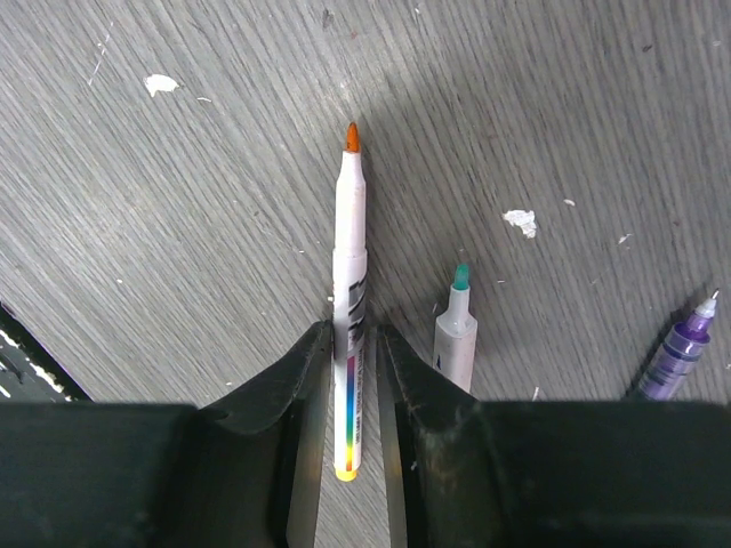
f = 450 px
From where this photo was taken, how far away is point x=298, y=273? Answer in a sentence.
The depth is 14.5 cm.

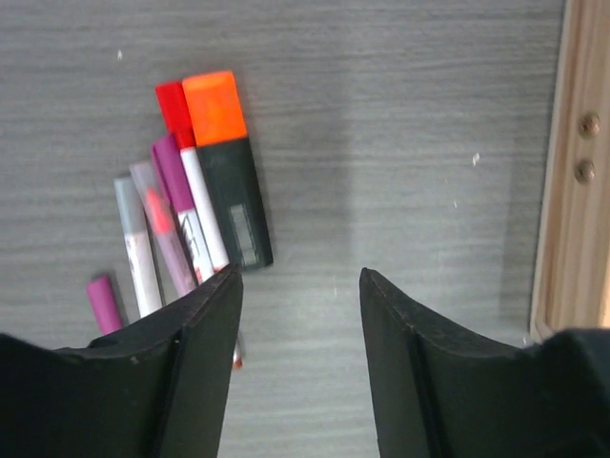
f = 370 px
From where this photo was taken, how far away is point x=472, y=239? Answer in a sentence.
The depth is 22.4 cm.

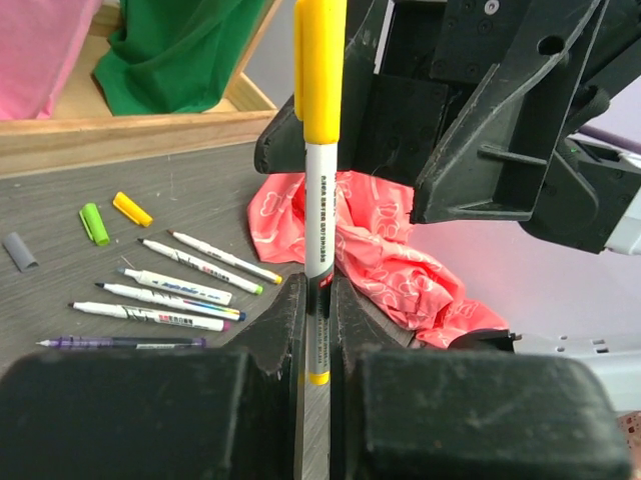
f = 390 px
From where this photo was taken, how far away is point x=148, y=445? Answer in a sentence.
The depth is 2.9 cm.

